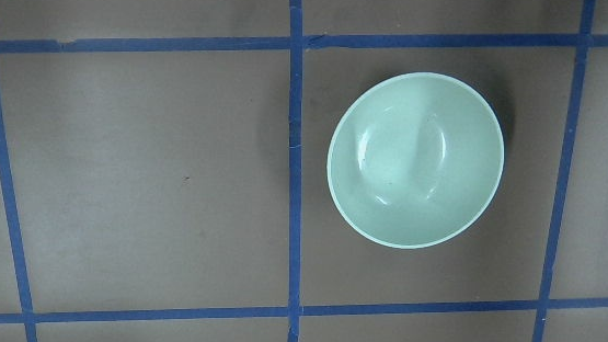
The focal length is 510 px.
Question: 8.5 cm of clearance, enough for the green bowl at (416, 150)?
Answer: No

